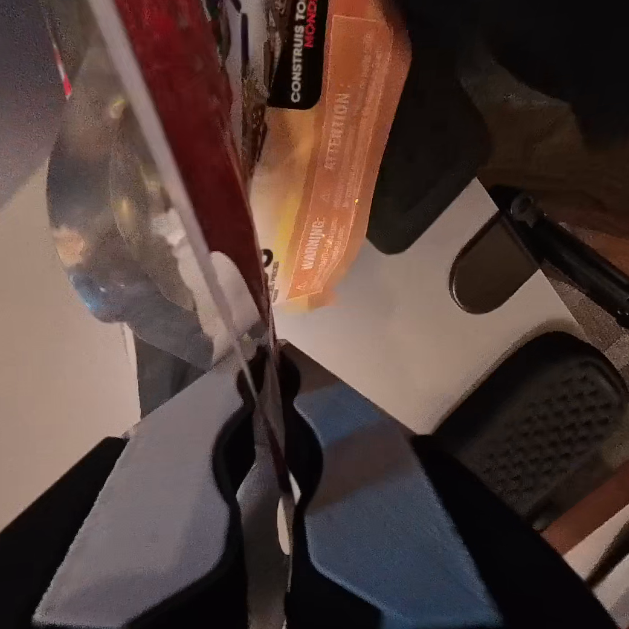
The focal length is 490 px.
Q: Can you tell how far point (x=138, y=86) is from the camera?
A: about 110 mm
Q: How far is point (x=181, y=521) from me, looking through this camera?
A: about 71 mm
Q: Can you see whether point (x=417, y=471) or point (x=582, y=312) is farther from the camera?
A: point (x=582, y=312)
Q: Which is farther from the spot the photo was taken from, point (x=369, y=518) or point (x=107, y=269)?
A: point (x=107, y=269)
